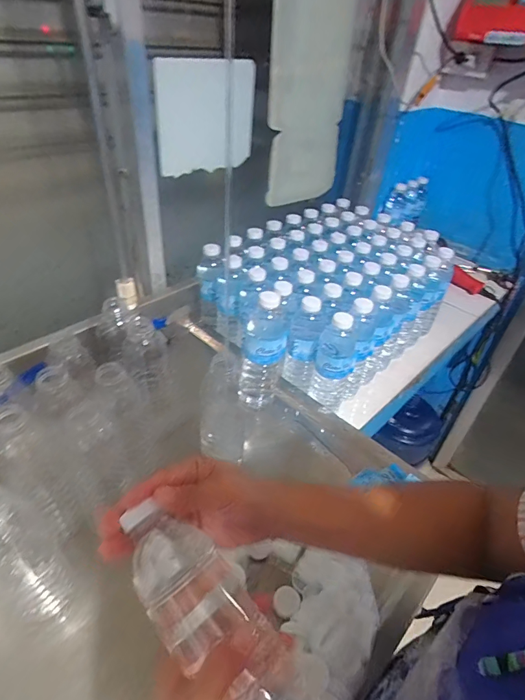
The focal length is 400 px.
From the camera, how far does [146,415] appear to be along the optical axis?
61.0 centimetres

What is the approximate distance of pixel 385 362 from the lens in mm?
850

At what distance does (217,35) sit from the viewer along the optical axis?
765 millimetres

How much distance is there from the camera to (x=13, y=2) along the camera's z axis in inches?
25.00

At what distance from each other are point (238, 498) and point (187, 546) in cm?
5.4

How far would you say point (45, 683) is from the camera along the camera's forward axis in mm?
456

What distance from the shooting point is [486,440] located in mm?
1681

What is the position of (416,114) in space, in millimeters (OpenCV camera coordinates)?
(399, -611, 1040)

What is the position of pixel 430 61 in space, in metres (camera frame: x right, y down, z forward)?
(0.417, -0.715, 0.994)

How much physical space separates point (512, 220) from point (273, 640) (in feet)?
4.108

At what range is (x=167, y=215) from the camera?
0.718 meters

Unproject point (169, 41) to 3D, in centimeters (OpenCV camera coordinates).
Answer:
(-19.3, -63.8, 83.1)

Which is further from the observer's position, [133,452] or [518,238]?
[518,238]

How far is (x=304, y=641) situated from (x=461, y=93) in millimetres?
1262

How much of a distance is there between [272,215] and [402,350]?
0.414 metres

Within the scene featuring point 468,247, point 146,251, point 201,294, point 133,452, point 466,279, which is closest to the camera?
point 133,452

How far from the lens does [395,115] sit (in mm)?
1023

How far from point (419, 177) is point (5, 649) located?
135.7cm

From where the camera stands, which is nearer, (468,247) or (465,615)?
(465,615)

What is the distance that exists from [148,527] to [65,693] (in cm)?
34.2

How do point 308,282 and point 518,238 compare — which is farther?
point 518,238

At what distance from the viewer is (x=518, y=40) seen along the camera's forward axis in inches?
34.57

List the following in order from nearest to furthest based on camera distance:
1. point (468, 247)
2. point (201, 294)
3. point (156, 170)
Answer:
point (156, 170), point (201, 294), point (468, 247)
